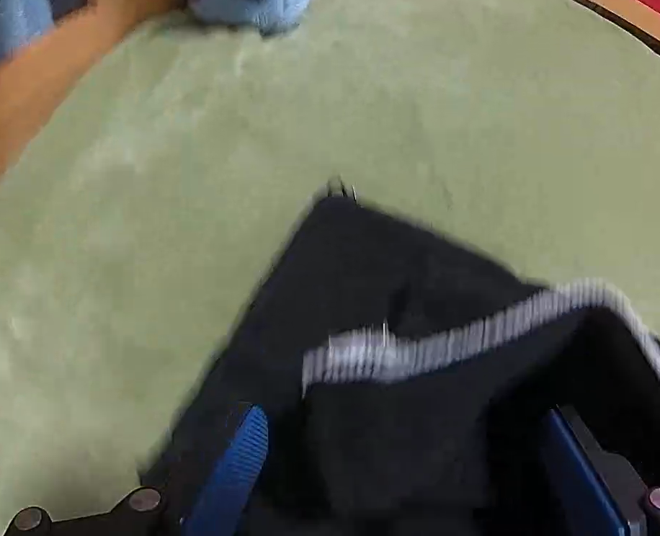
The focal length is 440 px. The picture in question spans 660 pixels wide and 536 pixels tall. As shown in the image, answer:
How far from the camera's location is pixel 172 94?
0.34m

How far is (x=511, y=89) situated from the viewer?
0.46 m

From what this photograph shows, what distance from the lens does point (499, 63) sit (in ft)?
1.62

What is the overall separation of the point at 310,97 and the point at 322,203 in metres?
0.15

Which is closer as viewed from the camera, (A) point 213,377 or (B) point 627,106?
(A) point 213,377

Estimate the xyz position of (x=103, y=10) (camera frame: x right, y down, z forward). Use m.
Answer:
(-0.228, -0.245, 0.333)

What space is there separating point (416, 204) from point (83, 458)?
26.5 cm

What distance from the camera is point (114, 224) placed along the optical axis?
0.26 meters

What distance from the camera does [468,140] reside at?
0.37 m

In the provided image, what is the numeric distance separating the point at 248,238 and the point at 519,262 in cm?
18.7

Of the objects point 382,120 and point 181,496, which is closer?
point 181,496

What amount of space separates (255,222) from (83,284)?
115 mm

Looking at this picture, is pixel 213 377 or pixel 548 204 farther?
pixel 548 204

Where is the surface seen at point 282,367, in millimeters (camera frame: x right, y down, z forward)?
(-23, 47, 206)

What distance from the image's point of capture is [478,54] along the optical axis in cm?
49.5

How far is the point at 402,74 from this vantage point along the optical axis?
42.5cm

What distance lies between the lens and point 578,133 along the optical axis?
0.43 m
